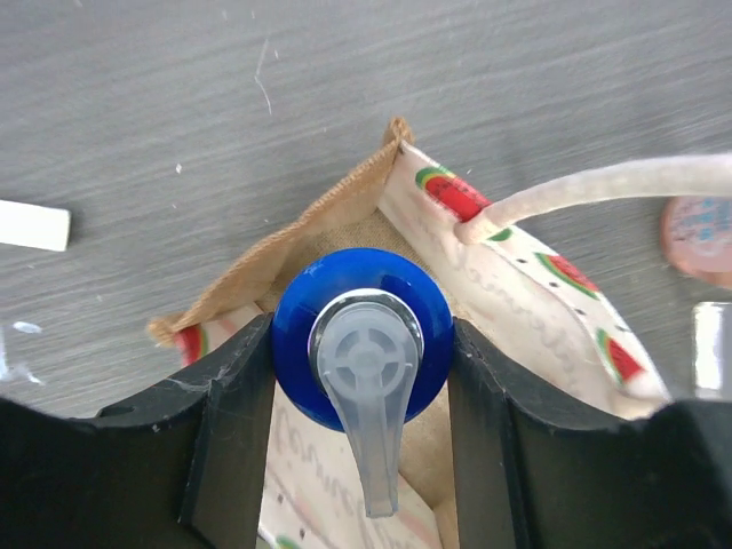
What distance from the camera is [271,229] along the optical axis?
33.1 cm

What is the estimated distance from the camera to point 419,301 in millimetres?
132

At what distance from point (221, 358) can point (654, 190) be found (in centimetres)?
11.7

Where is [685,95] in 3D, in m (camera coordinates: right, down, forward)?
(0.241, -0.136, 0.333)

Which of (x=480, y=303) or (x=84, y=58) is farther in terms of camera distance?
(x=84, y=58)

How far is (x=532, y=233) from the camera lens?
333 mm

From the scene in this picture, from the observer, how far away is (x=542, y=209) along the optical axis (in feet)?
0.50

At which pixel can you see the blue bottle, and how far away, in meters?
[360, 332], 0.109 meters

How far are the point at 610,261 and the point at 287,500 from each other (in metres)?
0.28

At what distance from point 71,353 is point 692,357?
1.528ft

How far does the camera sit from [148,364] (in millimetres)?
331

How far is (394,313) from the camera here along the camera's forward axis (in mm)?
115

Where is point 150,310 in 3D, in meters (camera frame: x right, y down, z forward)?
(-0.160, 0.025, 0.330)

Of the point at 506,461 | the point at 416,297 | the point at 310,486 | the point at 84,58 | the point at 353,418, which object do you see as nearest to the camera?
the point at 506,461

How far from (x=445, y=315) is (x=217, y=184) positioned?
25.1 cm

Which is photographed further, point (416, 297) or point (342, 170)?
point (342, 170)

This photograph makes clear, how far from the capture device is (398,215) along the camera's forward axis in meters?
0.29

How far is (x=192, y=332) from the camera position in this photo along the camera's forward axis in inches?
7.25
